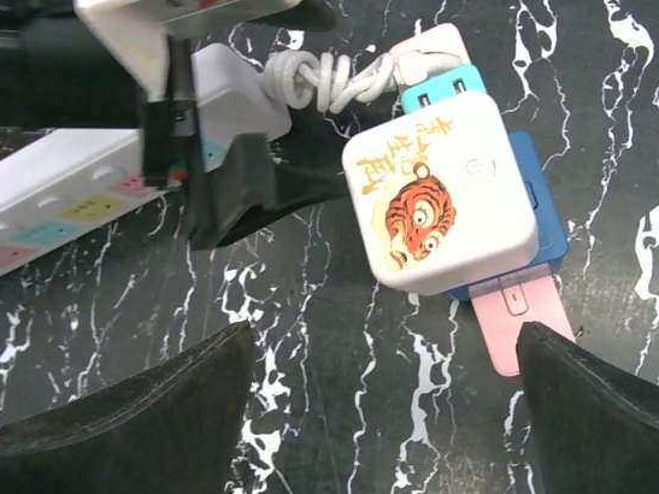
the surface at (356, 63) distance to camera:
351 mm
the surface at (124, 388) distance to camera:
99 mm
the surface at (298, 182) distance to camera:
220 mm
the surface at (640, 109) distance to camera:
281 mm
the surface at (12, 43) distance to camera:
173 mm
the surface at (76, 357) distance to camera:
397 mm
